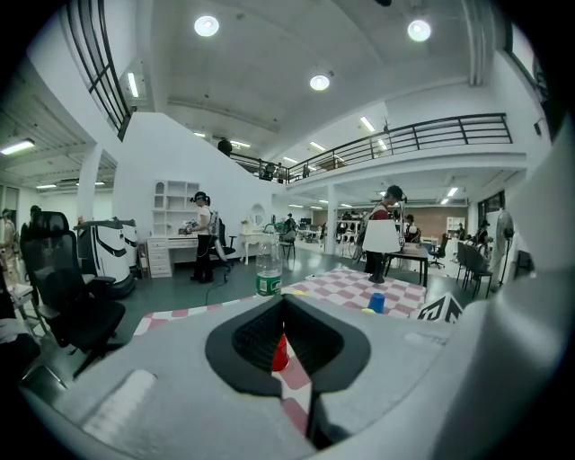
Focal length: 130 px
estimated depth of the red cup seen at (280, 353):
0.8 feet
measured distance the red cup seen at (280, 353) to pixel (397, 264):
14.1 feet
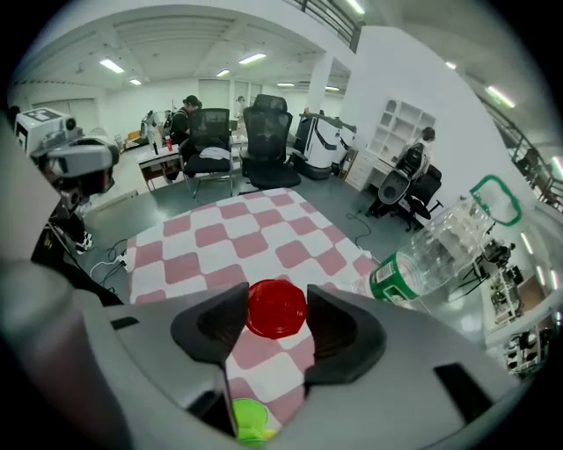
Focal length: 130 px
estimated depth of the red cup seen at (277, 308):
0.3 feet
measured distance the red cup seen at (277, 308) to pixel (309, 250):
0.9 feet
